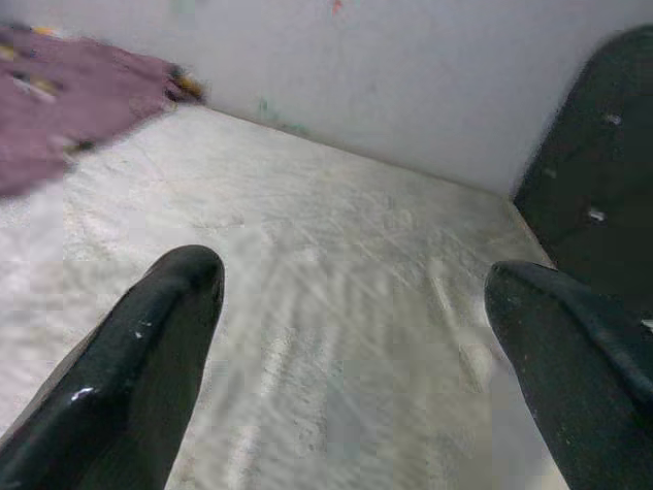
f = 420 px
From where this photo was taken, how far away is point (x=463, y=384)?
roughly 61.4cm

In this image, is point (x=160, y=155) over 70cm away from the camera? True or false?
true

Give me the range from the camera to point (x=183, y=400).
roughly 8.0cm

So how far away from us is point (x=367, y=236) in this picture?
roughly 89.5cm

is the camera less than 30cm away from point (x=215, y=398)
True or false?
false

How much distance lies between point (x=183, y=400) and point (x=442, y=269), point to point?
roughly 83.2cm

